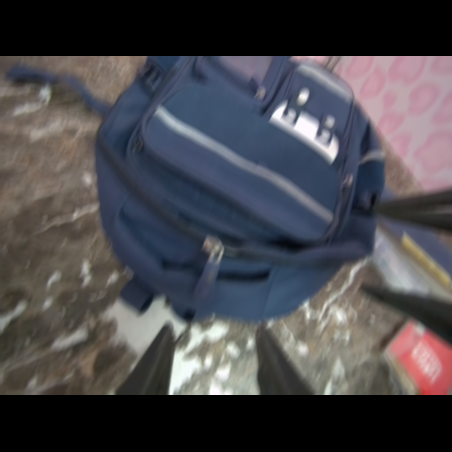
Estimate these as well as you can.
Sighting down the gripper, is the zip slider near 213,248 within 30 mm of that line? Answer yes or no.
yes
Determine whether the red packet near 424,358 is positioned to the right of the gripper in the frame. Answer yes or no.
yes
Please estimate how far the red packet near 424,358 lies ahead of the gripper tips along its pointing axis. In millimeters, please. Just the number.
82
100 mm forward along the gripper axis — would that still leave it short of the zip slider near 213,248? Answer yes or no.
no
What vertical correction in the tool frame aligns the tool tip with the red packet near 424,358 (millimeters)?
down: 167
